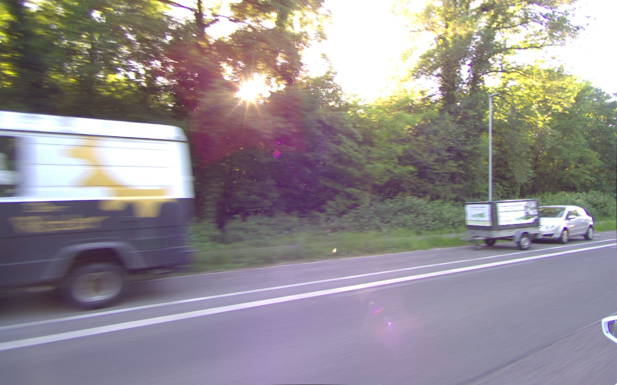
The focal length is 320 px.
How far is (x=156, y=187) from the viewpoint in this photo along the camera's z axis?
16.4 feet

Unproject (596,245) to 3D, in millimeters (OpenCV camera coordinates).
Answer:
(9592, 1654, 10636)

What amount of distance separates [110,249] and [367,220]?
12.6 meters

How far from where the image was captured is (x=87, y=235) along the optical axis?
445 centimetres

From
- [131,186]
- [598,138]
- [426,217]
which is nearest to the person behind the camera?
[131,186]

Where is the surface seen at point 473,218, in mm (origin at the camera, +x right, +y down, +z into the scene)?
(5653, 807, 11011)

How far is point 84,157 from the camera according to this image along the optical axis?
4554 millimetres

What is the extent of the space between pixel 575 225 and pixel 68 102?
20413mm

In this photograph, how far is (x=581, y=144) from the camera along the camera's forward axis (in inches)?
1513

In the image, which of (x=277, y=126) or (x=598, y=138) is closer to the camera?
(x=277, y=126)

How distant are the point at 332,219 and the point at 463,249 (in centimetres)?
582

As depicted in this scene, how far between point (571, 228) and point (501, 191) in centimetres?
1938

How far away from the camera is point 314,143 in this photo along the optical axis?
17.8 m

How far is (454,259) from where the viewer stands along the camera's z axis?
322 inches

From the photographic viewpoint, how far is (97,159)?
182 inches

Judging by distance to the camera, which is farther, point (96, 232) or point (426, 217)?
point (426, 217)

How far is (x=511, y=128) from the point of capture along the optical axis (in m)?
22.7

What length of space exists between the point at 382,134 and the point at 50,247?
1583 centimetres

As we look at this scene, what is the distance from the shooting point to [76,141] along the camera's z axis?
452 cm

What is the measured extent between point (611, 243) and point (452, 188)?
45.9ft

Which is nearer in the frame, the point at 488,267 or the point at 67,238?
the point at 67,238

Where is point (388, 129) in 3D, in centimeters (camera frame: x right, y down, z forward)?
(422, -339, 1711)

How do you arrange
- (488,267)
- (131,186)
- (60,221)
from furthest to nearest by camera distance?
1. (488,267)
2. (131,186)
3. (60,221)
